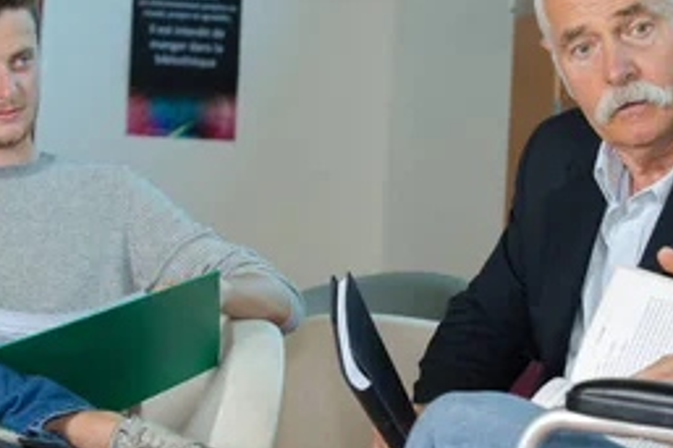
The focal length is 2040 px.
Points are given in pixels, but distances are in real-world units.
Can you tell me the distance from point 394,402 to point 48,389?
63cm

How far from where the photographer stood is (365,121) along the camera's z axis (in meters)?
9.05

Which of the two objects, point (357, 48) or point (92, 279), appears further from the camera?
point (357, 48)

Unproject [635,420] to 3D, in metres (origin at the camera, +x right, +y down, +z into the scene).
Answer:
(0.24, 0.16, 1.66)

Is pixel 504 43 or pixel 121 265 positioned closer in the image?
pixel 121 265

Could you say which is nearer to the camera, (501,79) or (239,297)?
(239,297)

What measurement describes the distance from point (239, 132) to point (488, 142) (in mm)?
1412

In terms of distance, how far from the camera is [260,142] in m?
8.93

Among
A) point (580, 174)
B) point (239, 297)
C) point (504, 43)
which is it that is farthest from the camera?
point (504, 43)

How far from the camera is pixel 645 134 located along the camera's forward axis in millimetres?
2627

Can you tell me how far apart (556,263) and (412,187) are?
236 inches

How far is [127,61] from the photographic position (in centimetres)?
881

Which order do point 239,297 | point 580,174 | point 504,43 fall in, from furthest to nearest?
point 504,43
point 239,297
point 580,174

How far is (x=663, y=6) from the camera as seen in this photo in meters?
2.68

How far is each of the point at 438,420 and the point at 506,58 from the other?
6.00 metres

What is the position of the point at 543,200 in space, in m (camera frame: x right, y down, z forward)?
(0.29, -0.03, 2.82)

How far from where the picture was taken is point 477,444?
5.97 ft

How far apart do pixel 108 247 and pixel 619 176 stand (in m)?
1.07

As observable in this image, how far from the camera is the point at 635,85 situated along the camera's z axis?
2623mm

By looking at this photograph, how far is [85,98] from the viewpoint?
8780mm

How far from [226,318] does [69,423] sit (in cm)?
54

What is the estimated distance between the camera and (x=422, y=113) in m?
8.68

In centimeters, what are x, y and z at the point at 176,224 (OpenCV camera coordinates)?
(-28, 0, 352)
